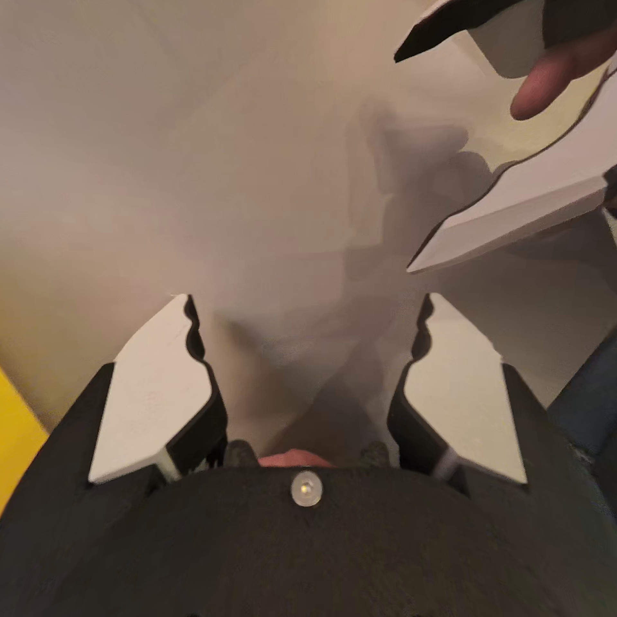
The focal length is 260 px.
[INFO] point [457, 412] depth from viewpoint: 67mm
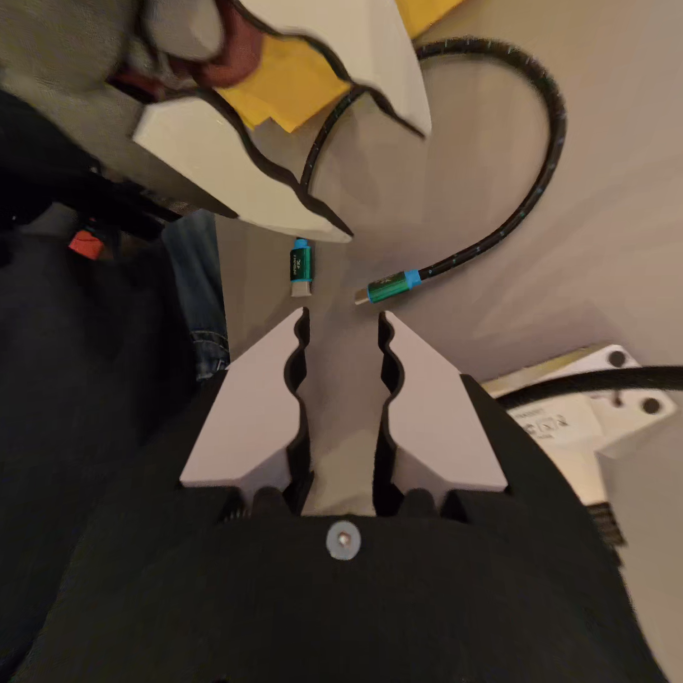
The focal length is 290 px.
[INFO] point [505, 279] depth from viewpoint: 169mm
